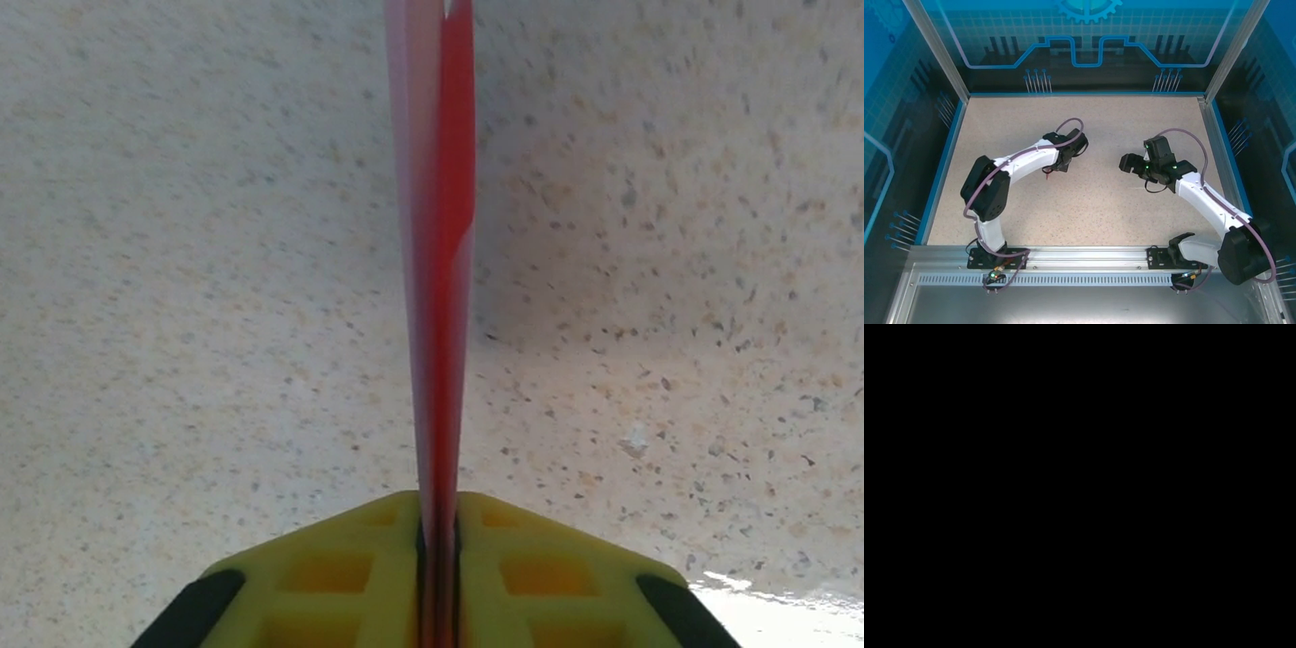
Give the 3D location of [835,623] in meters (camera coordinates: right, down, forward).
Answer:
(0.106, 0.079, 0.137)

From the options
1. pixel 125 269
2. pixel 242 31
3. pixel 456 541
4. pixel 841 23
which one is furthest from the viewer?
pixel 125 269

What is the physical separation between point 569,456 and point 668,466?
0.03 m

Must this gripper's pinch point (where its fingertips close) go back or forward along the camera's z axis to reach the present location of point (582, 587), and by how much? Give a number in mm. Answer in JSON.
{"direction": "back", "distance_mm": 28}

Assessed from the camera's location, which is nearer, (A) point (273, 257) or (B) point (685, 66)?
(B) point (685, 66)

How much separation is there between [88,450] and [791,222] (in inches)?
12.15

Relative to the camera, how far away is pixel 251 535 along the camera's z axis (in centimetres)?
22.0

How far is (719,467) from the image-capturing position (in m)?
0.15

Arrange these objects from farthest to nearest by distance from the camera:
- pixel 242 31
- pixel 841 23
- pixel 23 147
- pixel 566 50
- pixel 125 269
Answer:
pixel 23 147, pixel 125 269, pixel 242 31, pixel 566 50, pixel 841 23

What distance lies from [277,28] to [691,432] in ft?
0.66

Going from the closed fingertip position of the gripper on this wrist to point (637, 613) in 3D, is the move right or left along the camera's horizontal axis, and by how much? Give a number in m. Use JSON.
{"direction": "right", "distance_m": 0.020}

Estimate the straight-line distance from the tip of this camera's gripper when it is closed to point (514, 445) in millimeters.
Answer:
81

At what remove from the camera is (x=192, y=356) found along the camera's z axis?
228mm

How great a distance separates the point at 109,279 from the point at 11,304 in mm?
82

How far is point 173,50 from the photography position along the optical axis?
22.1 centimetres

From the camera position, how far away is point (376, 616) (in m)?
0.06

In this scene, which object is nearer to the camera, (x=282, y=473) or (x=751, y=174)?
(x=751, y=174)

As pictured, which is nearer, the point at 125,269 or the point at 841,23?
the point at 841,23

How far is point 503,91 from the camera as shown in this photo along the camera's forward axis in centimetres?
16.4

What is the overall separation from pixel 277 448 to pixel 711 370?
0.16m

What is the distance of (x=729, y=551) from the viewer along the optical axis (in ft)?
0.48

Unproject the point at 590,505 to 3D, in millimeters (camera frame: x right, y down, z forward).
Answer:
(49, 56, 161)

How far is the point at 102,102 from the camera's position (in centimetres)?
24.2

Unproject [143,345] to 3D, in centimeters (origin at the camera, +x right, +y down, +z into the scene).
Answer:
(-13.3, 1.0, 24.0)

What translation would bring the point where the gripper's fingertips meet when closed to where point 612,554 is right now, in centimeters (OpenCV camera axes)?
(2.2, -0.5, -2.6)

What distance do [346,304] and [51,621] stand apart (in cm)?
26.0

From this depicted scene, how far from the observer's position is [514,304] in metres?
0.17
